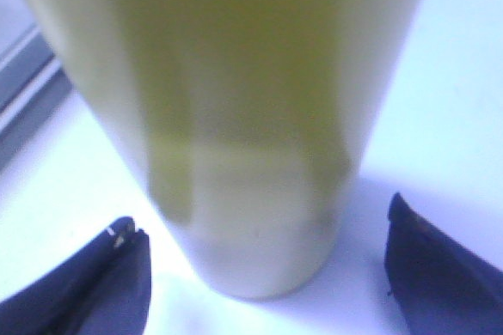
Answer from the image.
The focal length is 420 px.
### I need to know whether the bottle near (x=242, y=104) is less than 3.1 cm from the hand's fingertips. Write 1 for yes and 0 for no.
0

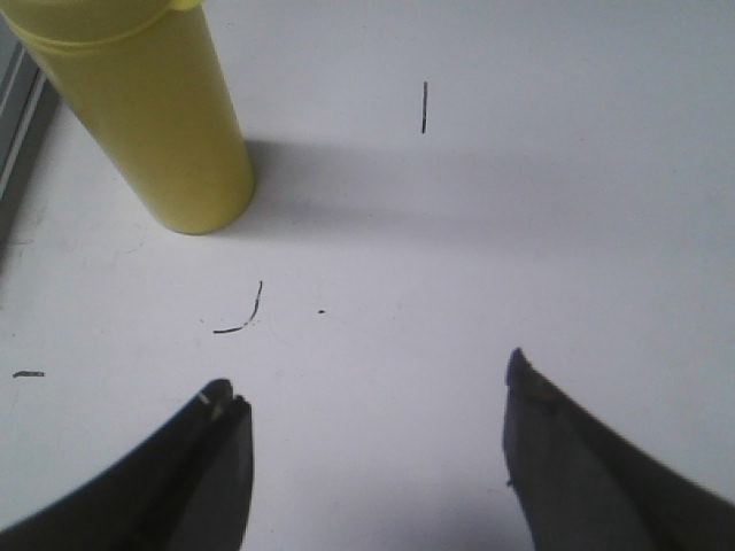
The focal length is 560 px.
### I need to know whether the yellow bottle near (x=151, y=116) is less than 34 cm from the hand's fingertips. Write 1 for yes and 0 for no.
1

